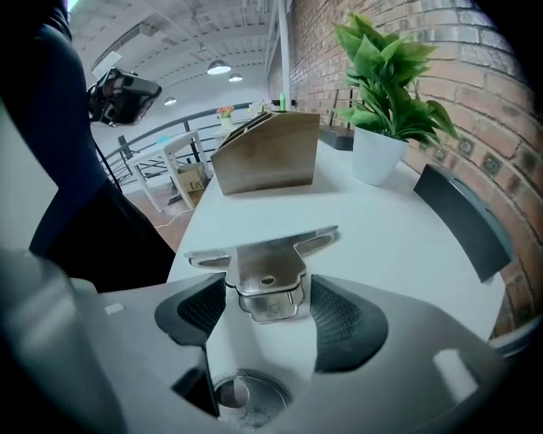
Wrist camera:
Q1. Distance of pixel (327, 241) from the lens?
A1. 130 millimetres.

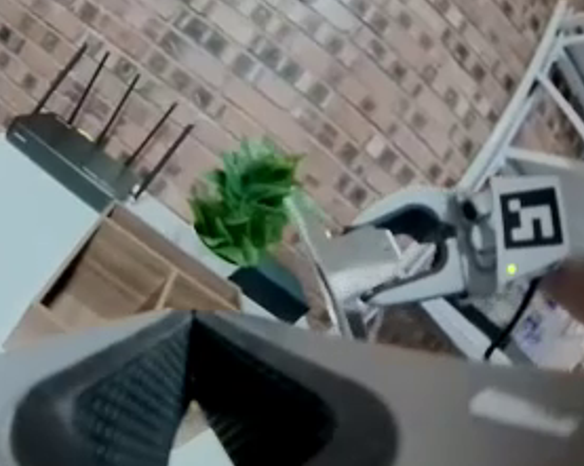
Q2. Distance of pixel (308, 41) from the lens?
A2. 673 millimetres.

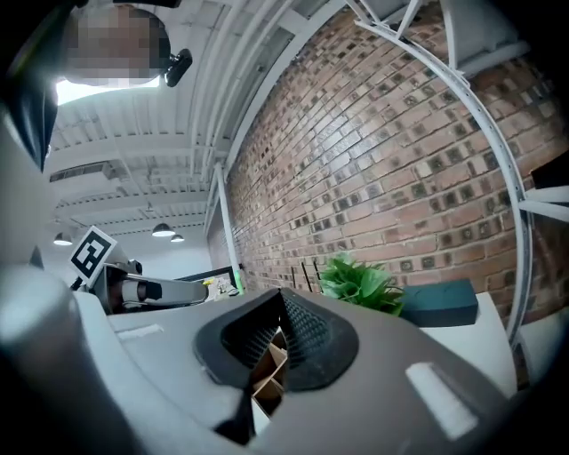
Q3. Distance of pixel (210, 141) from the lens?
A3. 1383 millimetres.

